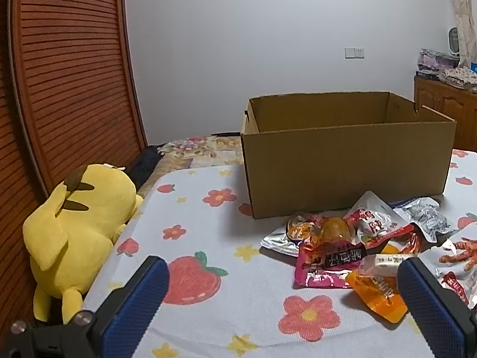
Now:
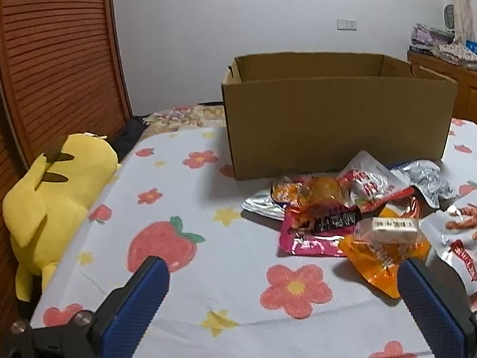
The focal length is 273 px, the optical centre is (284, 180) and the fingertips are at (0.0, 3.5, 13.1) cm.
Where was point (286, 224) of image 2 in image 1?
[300, 260]
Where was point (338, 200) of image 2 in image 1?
[346, 239]
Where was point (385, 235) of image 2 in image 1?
[386, 270]
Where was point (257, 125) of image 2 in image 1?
[274, 171]
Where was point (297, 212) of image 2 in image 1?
[310, 249]
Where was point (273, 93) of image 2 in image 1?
[288, 143]
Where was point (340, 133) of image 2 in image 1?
[348, 174]
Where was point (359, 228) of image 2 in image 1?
[363, 263]
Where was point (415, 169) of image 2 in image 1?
[416, 207]
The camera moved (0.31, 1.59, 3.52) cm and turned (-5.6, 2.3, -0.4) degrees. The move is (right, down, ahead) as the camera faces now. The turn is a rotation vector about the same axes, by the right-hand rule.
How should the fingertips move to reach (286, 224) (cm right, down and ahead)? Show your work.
Same point in image 1: (300, 260)
Lens distortion: small
With the camera's turn undone = (300, 260) rotated by (5.6, -2.3, 0.4) degrees = (288, 232)
Disparity in y = 232 - 224 = 8 px, too small to triangulate
Estimated depth ~ 24.5 cm
Right of the camera = (x - centre x) * depth / focal length = (286 - 284) * 24.5 / 273 = 0.2 cm
Down from the camera = (y - centre y) * depth / focal length = (224 - 180) * 24.5 / 273 = 3.9 cm
Offset = (right, down, depth) - fingertips = (0.2, 3.9, 24.5) - (0.0, 3.5, 13.1) = (0.2, 0.4, 11.4) cm
If I closed now, would that point be between the fingertips? no
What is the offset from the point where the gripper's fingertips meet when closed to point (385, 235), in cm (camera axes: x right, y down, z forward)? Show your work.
Same point in image 1: (386, 270)
Lens distortion: too large to triangulate
Estimated depth ~ 20.1 cm
Right of the camera ~ 8.0 cm
Down from the camera ~ 4.4 cm
Offset = (right, down, depth) - fingertips = (8.0, 4.4, 20.1) - (0.0, 3.5, 13.1) = (8.0, 0.9, 7.0) cm
If I closed now, would that point be between the fingertips? no
